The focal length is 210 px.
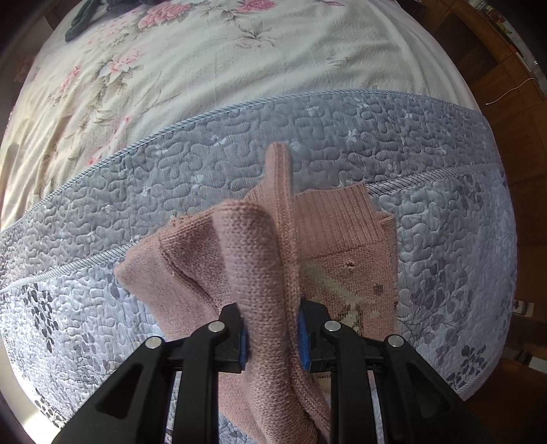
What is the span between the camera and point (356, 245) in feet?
0.73

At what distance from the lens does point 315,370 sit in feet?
0.22

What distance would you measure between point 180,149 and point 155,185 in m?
0.06

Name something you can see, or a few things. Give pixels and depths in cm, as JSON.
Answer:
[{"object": "grey quilt", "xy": [342, 137], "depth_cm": 25.4}]

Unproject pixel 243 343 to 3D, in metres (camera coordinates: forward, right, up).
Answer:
(0.075, -0.012, -0.044)

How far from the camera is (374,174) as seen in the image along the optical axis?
0.827 ft

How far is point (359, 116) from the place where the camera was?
25.3 centimetres

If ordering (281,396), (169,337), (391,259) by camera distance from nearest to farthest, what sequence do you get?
(281,396) → (169,337) → (391,259)

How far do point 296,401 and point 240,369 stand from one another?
0.04 metres

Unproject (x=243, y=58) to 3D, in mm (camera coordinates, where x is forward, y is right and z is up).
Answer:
(263, -51, 296)

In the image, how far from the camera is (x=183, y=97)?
0.854ft

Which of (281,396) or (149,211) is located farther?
(149,211)

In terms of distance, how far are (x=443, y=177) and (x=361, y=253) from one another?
0.672ft

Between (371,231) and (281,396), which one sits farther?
(371,231)

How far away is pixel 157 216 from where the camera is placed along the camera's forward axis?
0.859 ft

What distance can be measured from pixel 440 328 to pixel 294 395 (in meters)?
0.31

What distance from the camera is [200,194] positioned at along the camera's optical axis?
0.26m

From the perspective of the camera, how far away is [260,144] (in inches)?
10.10
